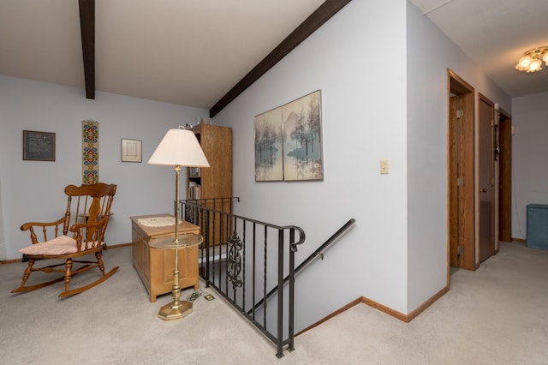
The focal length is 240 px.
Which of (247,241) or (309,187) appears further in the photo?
(247,241)

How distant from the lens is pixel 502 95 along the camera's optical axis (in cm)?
371

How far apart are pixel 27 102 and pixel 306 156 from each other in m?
4.09

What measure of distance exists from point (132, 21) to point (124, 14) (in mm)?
100

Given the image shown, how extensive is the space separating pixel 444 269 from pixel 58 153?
5232mm

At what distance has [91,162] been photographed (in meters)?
3.95

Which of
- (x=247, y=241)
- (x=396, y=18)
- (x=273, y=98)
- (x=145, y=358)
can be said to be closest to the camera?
(x=145, y=358)

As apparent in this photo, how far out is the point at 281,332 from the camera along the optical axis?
4.79 ft

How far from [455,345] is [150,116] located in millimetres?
5016

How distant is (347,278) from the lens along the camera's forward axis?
2254mm

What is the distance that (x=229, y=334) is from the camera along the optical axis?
1.70 metres

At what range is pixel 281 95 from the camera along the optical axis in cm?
315

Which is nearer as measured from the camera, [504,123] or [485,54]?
[485,54]

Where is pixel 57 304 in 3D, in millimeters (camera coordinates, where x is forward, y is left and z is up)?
(2137, 1893, -1068)

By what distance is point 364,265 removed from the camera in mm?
2102

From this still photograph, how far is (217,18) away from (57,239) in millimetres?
2954

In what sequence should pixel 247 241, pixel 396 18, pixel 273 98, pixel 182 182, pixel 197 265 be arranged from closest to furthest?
pixel 396 18 → pixel 197 265 → pixel 273 98 → pixel 247 241 → pixel 182 182

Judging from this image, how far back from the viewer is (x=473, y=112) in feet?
9.07

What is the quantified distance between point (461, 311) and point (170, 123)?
16.1 ft

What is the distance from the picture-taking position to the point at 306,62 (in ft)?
9.02

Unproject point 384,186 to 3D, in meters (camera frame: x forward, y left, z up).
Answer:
(1.97, -0.89, -0.03)

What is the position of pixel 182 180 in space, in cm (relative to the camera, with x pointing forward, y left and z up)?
(468, 175, 4)
